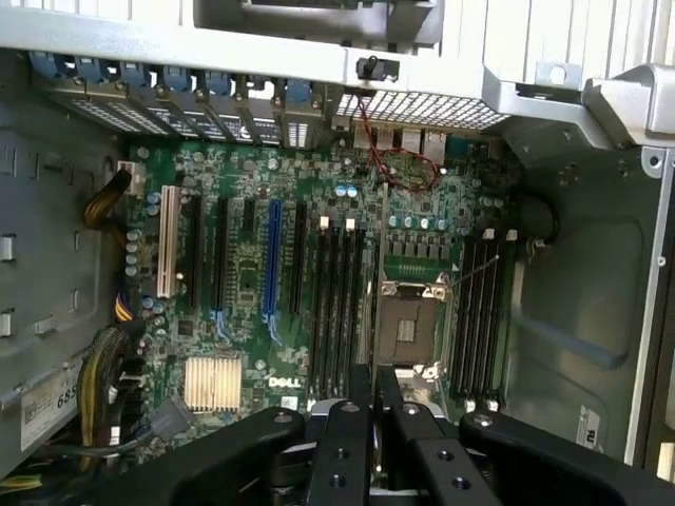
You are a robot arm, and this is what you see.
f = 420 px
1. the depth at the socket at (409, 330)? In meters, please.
0.353 meters
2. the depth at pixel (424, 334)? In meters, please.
0.355 meters
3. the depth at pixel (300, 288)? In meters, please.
0.343 meters
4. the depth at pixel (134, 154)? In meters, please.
0.324 meters
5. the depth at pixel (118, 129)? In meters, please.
0.299 meters
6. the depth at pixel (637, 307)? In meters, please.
0.222 meters
